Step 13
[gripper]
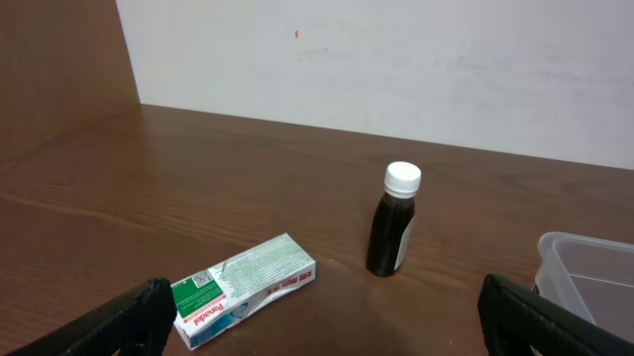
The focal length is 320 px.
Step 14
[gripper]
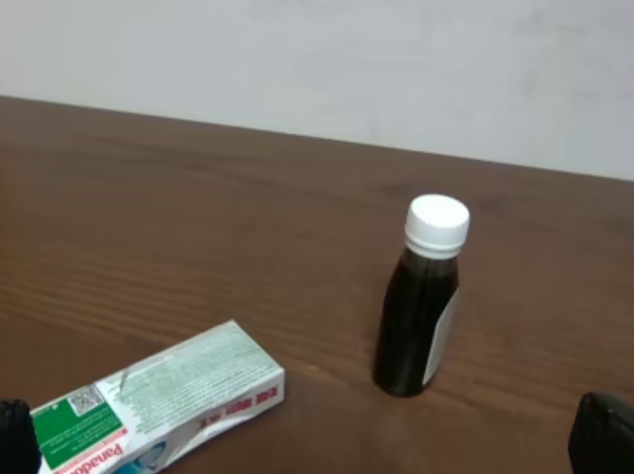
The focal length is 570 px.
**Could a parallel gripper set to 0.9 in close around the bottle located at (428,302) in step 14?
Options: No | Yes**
No

